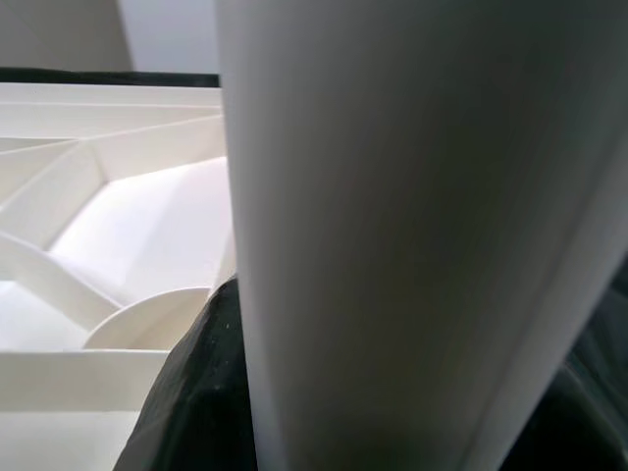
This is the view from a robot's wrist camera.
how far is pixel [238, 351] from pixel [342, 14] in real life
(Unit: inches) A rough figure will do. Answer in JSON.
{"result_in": 2}
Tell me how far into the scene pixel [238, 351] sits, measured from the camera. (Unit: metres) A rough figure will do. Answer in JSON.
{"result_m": 0.06}
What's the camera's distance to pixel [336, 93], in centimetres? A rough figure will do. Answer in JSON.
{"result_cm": 5}
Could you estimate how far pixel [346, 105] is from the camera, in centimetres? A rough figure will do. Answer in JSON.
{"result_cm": 5}
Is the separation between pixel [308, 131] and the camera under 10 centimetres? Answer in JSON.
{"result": true}
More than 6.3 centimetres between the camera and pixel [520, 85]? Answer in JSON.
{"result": false}
